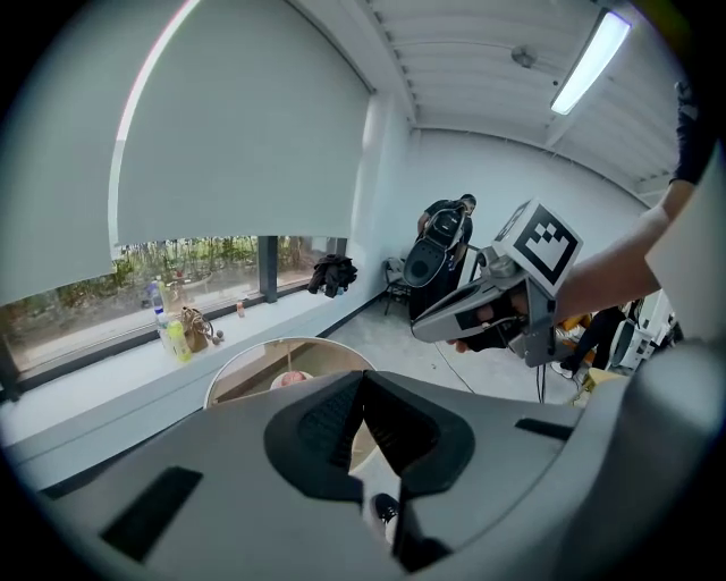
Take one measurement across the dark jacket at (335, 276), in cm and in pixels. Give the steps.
Actual size ≈ 40.0 cm
Edge pixels: (314, 270), (351, 282)
Size in pixels = √((351 − 314)² + (282 − 270)²) = 39 px
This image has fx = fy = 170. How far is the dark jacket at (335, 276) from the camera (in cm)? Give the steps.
Depth = focal length × actual size / size in pixels = 170 × 40.0 / 39 = 174.4 cm
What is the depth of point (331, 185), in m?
1.405
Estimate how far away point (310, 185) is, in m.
1.197
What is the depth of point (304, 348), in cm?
82.6
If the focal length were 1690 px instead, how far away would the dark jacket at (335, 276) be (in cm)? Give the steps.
Depth = focal length × actual size / size in pixels = 1690 × 40.0 / 39 = 1733.3 cm
